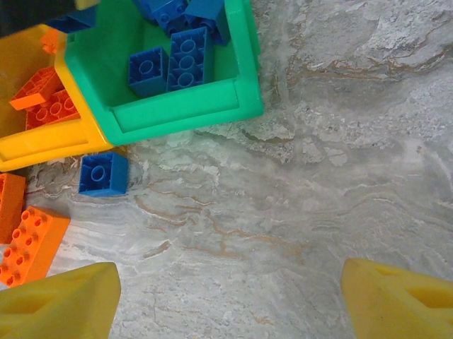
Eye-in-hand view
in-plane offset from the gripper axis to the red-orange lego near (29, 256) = left by 6.3 inches; down by 3.4 inches
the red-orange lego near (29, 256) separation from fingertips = 8.2 inches
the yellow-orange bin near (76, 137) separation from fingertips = 7.2 inches
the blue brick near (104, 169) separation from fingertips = 6.5 inches
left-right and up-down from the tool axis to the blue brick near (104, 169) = left by 3.9 inches; down by 0.9 inches
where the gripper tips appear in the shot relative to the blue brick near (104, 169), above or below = below
